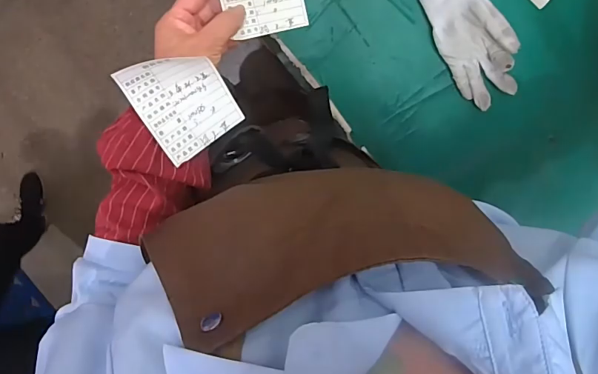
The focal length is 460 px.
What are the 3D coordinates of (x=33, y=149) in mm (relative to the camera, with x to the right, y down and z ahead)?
(-945, -121, 1425)

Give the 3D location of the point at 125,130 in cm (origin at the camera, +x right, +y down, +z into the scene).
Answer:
(-13.3, -4.3, 33.0)

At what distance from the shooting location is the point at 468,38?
1.716 feet

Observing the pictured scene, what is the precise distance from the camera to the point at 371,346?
0.198m

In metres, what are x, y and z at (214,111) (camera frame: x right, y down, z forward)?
(-0.066, -0.059, 0.350)

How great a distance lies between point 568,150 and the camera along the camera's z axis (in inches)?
23.73

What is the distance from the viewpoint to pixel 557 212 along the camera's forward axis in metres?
0.637

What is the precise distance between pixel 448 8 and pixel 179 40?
34.3 centimetres

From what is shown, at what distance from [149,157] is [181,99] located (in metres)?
0.051

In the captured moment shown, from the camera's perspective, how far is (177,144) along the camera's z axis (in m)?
0.339

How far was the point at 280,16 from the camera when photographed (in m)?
0.372

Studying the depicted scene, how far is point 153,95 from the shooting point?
0.326 metres

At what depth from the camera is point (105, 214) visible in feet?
1.157

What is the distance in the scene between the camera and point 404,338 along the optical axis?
221 millimetres
